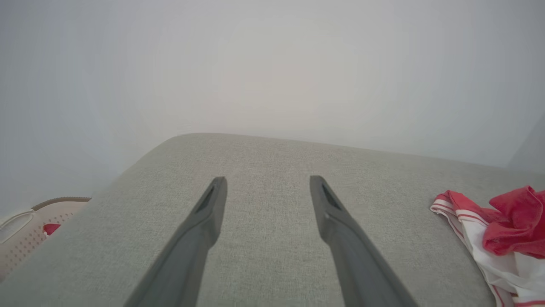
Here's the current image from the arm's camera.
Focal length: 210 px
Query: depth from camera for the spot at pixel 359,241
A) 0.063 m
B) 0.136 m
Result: A
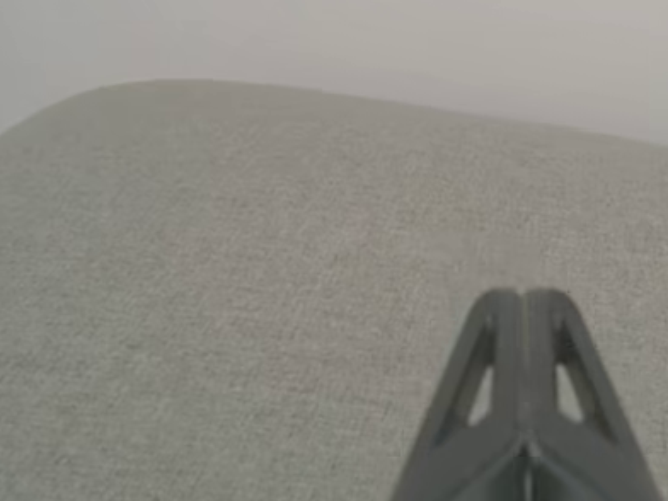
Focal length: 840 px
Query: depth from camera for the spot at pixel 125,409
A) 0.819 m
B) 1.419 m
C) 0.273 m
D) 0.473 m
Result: C
